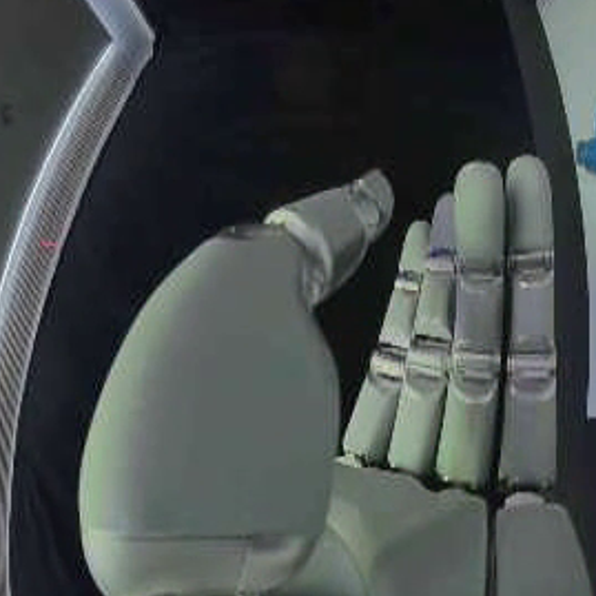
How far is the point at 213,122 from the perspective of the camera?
97.6 centimetres

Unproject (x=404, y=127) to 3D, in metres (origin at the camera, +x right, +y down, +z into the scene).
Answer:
(0.280, -0.369, 0.719)

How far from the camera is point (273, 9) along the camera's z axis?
1036 millimetres

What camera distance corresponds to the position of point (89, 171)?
3.821 feet

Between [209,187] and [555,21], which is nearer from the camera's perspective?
[555,21]

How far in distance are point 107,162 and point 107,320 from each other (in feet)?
2.045

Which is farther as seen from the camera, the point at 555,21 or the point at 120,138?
the point at 120,138

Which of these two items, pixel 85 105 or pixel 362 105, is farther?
pixel 85 105

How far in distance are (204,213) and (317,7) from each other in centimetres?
77.4

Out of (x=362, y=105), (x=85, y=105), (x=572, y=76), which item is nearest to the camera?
(x=572, y=76)

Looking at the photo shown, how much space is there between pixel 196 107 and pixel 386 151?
29.74 inches

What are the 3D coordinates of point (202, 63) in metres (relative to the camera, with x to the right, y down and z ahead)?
(-0.426, -0.799, 1.109)

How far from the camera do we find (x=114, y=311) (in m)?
0.926

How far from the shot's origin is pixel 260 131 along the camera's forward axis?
2.922ft

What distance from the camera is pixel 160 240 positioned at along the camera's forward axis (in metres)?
0.923

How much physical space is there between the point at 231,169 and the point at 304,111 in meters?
0.266

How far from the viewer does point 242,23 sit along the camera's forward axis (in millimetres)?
1085

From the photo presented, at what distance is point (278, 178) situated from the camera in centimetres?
82.4

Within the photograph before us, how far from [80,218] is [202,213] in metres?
0.717

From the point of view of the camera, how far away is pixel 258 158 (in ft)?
2.846

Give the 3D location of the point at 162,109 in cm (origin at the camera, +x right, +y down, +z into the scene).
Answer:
(-58.7, -63.1, 111.6)

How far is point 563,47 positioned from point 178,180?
40.99 inches

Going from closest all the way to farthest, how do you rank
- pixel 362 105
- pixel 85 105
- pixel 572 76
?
1. pixel 572 76
2. pixel 362 105
3. pixel 85 105
